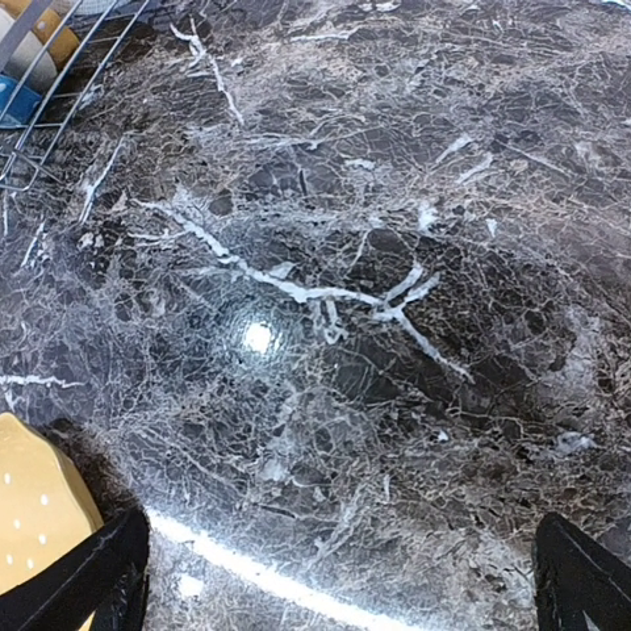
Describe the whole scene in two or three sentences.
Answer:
A dark, polished stone-patterned surface with white veins fills most of the view, with bright light reflecting off it. A yellow object with white dots is at the lower left, and part of a metal wire rack with some items in it is at the upper left. Black gripper fingers show at the bottom corners, and the middle of the surface is clear.
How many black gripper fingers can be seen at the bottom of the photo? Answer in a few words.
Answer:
Two gripper fingers
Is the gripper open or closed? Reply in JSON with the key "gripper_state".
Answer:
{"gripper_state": "open"}
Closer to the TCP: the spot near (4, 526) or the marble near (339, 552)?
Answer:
the marble
